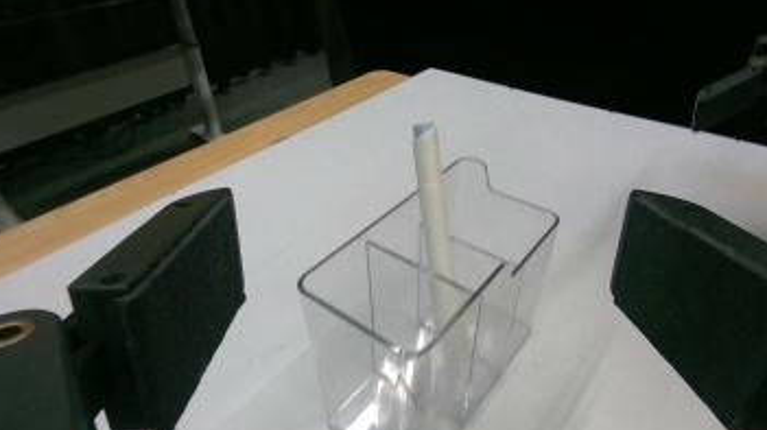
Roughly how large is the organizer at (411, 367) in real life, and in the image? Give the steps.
True span ≈ 15.2 cm
Edge pixels: (330, 427), (498, 190)
Span in pixels = sqrt((498 - 330)^2 + (427 - 190)^2) = 291 px
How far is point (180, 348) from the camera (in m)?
0.079
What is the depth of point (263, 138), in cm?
55.5
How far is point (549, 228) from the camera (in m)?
0.234
